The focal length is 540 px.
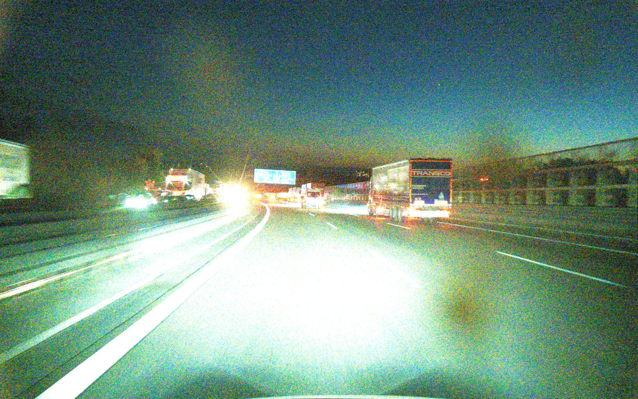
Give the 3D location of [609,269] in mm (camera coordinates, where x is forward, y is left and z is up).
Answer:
(11891, -6326, -1539)

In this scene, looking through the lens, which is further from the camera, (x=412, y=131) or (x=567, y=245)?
(x=412, y=131)

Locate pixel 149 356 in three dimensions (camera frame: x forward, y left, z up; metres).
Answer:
(5.25, 1.71, -1.49)

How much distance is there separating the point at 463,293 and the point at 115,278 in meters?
5.84

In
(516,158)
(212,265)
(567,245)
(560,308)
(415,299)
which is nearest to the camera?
(560,308)

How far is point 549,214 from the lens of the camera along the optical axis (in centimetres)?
2878

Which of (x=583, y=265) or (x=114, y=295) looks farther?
(x=583, y=265)

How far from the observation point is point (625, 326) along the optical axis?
6.49m

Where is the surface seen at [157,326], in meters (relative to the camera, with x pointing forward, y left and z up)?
(6.42, 2.00, -1.48)

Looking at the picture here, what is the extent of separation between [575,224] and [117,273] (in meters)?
24.3

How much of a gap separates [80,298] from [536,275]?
835 cm

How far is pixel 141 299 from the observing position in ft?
26.2

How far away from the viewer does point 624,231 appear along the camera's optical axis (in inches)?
908

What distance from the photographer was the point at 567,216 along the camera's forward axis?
26.8 meters

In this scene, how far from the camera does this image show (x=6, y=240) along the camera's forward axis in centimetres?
582

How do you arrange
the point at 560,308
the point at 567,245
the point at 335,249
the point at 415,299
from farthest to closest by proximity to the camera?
the point at 567,245
the point at 335,249
the point at 415,299
the point at 560,308

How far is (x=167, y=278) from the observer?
9.97m

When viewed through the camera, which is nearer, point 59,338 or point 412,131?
point 59,338

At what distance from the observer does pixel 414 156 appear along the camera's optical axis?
1205 inches

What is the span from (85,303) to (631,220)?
21540 mm

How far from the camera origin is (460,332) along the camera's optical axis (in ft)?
20.2

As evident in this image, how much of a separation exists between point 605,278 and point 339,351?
730 centimetres

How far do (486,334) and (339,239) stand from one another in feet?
45.1
